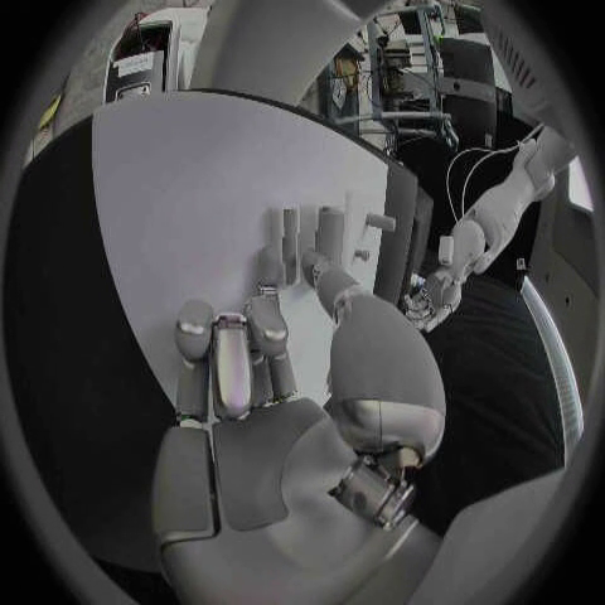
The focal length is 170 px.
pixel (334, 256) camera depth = 152 mm.
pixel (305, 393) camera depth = 254 mm.
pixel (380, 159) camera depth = 237 mm.
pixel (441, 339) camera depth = 1021 mm.
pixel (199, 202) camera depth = 87 mm.
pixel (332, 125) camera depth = 141 mm.
